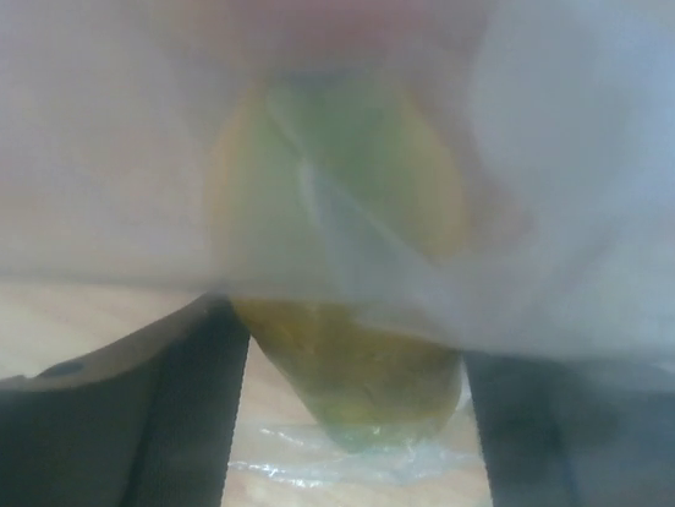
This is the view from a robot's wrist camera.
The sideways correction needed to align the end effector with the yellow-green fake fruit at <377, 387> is 0.006 m right.
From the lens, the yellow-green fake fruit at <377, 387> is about 0.126 m away.
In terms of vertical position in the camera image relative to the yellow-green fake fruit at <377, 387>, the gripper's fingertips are further up.
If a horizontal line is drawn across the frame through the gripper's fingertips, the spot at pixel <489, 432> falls below it.
